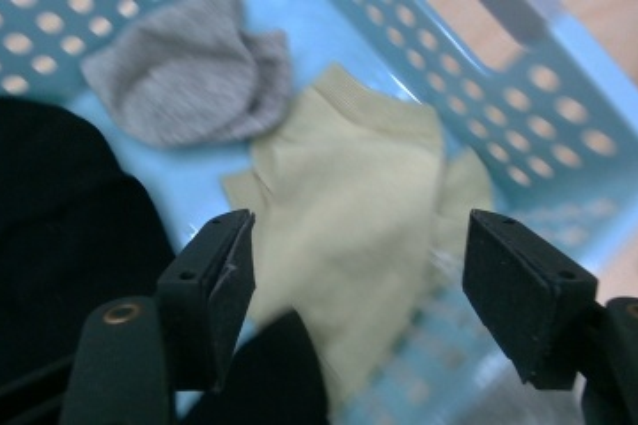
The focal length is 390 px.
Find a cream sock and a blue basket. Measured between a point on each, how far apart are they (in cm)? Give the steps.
Cream sock: at (355, 204), depth: about 18.2 cm
Blue basket: at (619, 151), depth: about 13.3 cm
Difference in the image plane: about 9.0 cm
Depth difference = 18.2 - 13.3 = 4.9 cm
Straight-line distance = sqrt(difference in the image plane^2 + depth difference^2) = sqrt(9.0^2 + 4.9^2) = 10.2 cm
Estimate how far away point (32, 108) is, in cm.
17.2
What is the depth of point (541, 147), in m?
0.16
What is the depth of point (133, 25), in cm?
16.8
